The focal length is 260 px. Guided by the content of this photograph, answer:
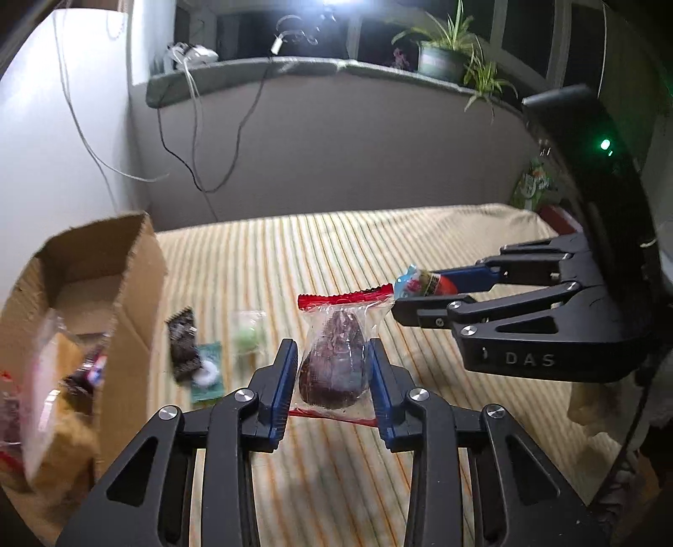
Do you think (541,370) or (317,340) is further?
(317,340)

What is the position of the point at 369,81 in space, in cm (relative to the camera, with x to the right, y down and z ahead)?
(8.6, -43.7, 44.5)

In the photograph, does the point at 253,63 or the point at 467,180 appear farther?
the point at 467,180

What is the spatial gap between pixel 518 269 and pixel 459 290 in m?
0.045

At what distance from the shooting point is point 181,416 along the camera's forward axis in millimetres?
65

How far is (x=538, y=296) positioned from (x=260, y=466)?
0.170 metres

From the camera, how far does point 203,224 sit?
0.605m

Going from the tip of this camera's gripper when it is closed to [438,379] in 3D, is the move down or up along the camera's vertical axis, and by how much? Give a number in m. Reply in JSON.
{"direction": "down", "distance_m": 0.039}

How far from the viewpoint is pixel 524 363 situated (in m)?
0.071

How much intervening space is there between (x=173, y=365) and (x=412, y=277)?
0.580 feet

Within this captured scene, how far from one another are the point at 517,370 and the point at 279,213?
0.641 m

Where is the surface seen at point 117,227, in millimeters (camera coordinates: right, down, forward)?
(-195, -48, 173)

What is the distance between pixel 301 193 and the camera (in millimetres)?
621

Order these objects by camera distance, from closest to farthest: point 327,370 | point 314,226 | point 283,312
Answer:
point 327,370
point 283,312
point 314,226

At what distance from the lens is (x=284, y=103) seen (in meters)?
0.450

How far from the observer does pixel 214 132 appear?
453 millimetres

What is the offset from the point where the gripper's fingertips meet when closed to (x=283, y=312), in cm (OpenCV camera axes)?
(-3.7, -0.9, 6.7)

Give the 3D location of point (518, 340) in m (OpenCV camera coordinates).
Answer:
(0.066, 0.021, 0.072)

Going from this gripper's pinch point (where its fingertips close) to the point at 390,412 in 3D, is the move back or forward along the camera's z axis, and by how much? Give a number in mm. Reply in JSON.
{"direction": "back", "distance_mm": 58}

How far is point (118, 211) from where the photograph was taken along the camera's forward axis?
380 millimetres

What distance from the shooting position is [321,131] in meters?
0.515

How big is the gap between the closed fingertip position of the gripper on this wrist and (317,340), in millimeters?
17

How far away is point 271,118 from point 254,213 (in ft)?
0.808

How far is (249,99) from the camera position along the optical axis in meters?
0.422

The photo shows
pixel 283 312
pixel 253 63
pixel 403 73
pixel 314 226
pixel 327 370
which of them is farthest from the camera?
pixel 403 73

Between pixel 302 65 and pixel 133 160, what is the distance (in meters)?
0.423

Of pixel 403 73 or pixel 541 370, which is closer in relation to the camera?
pixel 541 370
